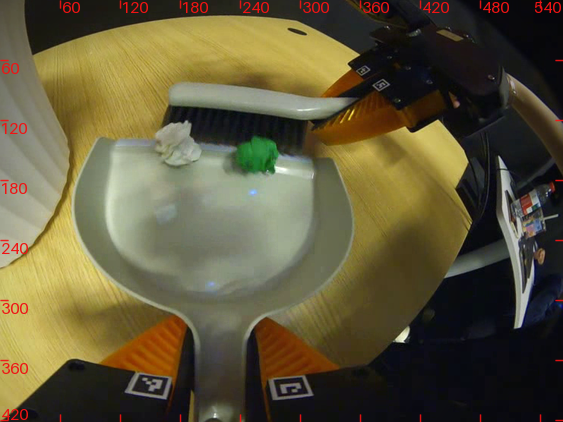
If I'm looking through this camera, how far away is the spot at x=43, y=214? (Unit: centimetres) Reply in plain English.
Looking through the camera, the spot at x=43, y=214 is about 12.4 centimeters away.
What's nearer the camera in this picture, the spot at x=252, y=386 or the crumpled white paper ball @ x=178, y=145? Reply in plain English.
In the comparison between the spot at x=252, y=386 and the crumpled white paper ball @ x=178, y=145, the closer to the camera is the spot at x=252, y=386.
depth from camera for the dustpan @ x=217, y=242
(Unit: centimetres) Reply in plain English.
The photo places the dustpan @ x=217, y=242 at a depth of 16.4 centimeters.
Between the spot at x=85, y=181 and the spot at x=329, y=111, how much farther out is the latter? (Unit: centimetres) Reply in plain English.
How much farther the spot at x=329, y=111 is than the spot at x=85, y=181 from the camera: 7.5 centimeters.
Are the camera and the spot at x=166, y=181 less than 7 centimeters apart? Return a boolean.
false
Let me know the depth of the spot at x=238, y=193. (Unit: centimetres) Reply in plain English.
The z-distance from the camera to the spot at x=238, y=193 is 18.0 centimeters.
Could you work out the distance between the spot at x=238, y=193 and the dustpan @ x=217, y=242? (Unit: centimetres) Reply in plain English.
Taking depth into account, the spot at x=238, y=193 and the dustpan @ x=217, y=242 are 4.5 centimeters apart.
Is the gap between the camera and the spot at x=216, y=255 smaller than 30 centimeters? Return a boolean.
true
